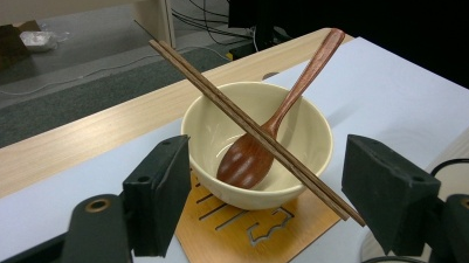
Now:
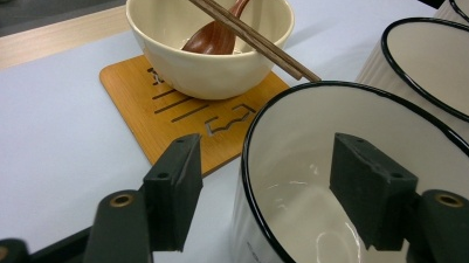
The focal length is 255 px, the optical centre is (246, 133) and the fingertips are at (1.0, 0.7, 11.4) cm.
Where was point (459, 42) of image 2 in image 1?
out of view
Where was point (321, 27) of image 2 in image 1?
[349, 110]
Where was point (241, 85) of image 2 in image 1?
[283, 203]
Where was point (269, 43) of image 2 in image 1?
[313, 177]
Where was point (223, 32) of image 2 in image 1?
[261, 147]
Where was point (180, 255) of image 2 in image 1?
out of view
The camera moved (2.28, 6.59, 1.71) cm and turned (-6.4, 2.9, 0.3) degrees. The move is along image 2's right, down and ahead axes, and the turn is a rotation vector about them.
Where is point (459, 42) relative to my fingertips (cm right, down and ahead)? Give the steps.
Match in image 1: out of view, so can't triangulate
Estimated depth: about 15.1 cm
Right of the camera: about 12.8 cm
Down from the camera: about -5.5 cm
From the fingertips = (right, down, depth) - fingertips = (12.8, -5.5, 15.1) - (1.0, 0.7, 11.4) = (11.8, -6.2, 3.7) cm
Would closing now pinch that exact spot? no
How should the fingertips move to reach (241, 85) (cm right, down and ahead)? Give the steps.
Match in image 1: (283, 203)
Lens distortion: small
Without the rotation = (283, 203) rotated by (6.4, -2.9, -0.3) degrees = (269, 173)
Shift in y = 173 - 85 = 88 px
Pixels from centre = 173 - 133 = 40 px
Depth = (focal length * move down - pixels from centre * move ahead) / shift = (255 * 6.59 - 40 * 1.71) / 88 = (1680.45 - 68.4) / 88 = 1612.05 / 88 = 18.3 cm
Right of the camera = (x - centre x) * depth / focal length = (241 - 246) * 18.3 / 255 = -0.4 cm
Down from the camera = (y - centre y) * depth / focal length = (85 - 133) * 18.3 / 255 = -3.4 cm
From the fingertips = (right, down, depth) - fingertips = (-0.4, -3.4, 18.3) - (1.0, 0.7, 11.4) = (-1.4, -4.1, 6.9) cm
Would closing now pinch that exact spot? no
